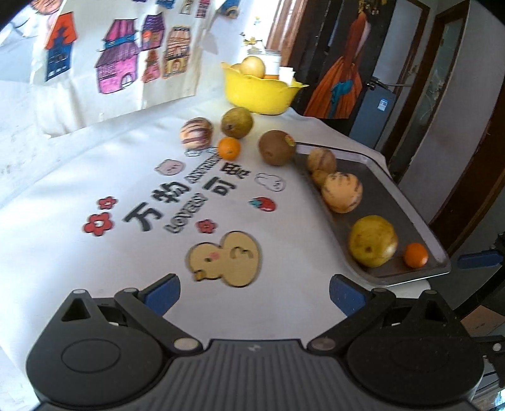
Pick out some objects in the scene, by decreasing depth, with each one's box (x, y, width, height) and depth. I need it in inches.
orange dress: [304, 12, 63, 107]; 35.7 in
yellow basket: [221, 62, 87, 53]; 18.5 in
white jar: [247, 48, 35, 32]; 17.3 in
yellow round fruit: [240, 56, 26, 22]; 16.0 in
gray tray: [294, 143, 157, 144]; 14.0 in
yellow green fruit: [221, 107, 33, 32]; 13.9 in
striped beige fruit: [307, 148, 30, 26]; 13.2 in
brown round fruit: [258, 130, 38, 36]; 12.4 in
yellow round fruit: [311, 170, 18, 19]; 12.4 in
small orange fruit: [217, 137, 24, 24]; 12.0 in
striped beige fruit: [180, 117, 33, 33]; 11.5 in
yellow round fruit: [322, 172, 41, 41]; 10.4 in
small orange fruit: [403, 243, 26, 25]; 9.1 in
yellow round fruit: [348, 215, 50, 52]; 7.8 in

